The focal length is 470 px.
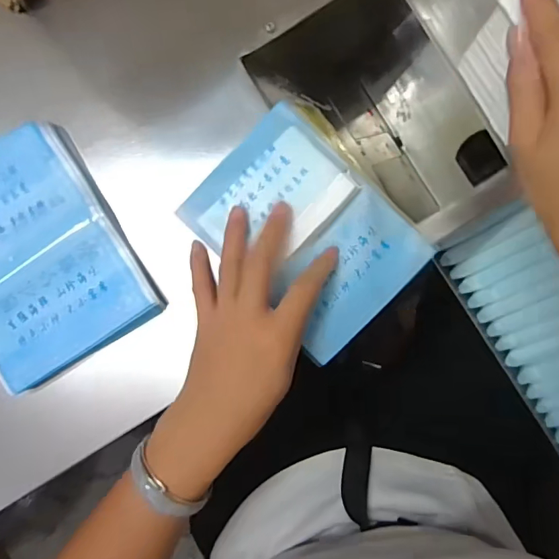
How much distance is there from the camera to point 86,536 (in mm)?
307

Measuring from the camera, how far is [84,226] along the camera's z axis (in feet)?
1.127

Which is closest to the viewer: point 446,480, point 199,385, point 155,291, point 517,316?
point 199,385

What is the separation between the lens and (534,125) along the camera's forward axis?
25.1 centimetres

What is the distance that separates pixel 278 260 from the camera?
32.2 cm

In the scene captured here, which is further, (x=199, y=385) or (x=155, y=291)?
(x=155, y=291)

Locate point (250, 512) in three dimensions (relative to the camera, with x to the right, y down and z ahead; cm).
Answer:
(-2.6, 20.9, 41.5)

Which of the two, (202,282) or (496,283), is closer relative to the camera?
(202,282)

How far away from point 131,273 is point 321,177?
0.153m

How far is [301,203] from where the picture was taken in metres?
0.340

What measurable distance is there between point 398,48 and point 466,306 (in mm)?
274

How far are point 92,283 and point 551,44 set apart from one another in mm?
316

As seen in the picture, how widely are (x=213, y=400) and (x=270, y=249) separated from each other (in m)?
0.106

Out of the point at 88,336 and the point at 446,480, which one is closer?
the point at 88,336

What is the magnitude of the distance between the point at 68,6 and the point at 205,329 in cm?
28.2

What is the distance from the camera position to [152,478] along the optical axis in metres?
0.301

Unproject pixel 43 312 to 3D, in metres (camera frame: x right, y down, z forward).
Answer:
(-0.172, 0.025, 0.346)

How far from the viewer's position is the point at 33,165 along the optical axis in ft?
1.144

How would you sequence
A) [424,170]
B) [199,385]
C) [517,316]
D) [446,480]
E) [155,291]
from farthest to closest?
[424,170]
[517,316]
[446,480]
[155,291]
[199,385]

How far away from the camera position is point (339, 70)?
0.503 m

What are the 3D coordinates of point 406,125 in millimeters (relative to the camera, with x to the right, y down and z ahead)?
(134, -162, 503)

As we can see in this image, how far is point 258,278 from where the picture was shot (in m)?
0.313
